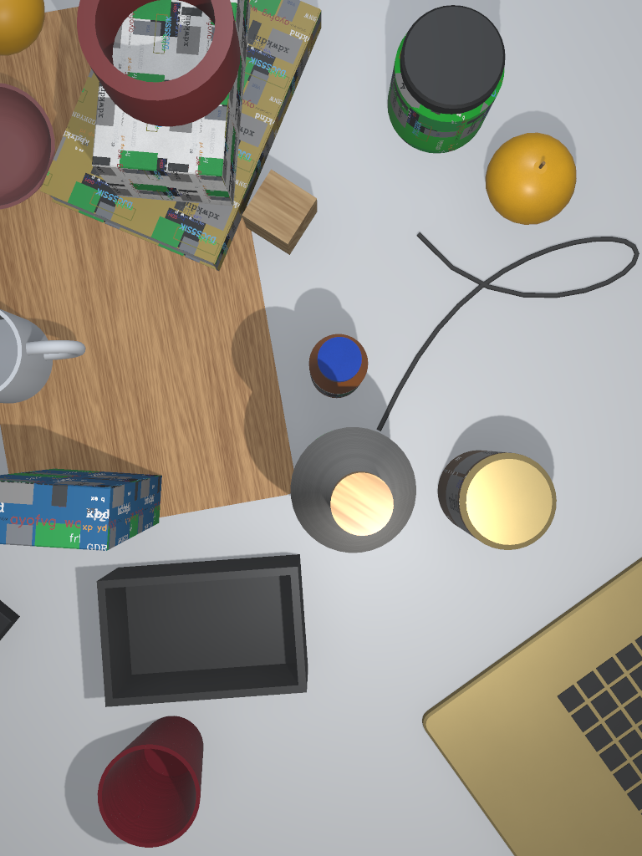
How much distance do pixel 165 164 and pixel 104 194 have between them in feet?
0.333

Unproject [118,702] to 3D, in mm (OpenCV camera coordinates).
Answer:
(-148, 200, 660)

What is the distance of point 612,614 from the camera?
718mm

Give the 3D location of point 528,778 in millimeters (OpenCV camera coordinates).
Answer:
(165, 278, 716)

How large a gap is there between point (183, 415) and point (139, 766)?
0.912ft

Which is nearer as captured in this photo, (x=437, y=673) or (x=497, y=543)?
(x=497, y=543)

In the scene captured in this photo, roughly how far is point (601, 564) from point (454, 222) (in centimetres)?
30.1

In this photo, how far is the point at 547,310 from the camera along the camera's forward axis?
0.732 meters

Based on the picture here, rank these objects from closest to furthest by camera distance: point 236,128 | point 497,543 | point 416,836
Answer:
point 497,543, point 236,128, point 416,836

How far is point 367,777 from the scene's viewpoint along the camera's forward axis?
72.8 centimetres

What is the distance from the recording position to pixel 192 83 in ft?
1.872

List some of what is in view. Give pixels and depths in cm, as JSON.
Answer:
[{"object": "jar", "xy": [445, 78], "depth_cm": 63.5}, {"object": "cup", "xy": [154, 784], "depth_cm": 70.6}]

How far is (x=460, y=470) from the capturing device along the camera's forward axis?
2.135ft

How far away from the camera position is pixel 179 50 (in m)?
0.619

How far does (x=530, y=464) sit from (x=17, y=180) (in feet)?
1.515

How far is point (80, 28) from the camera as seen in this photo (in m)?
0.571

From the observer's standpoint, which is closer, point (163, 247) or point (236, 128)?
point (236, 128)

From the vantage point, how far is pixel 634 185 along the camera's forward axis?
733 mm
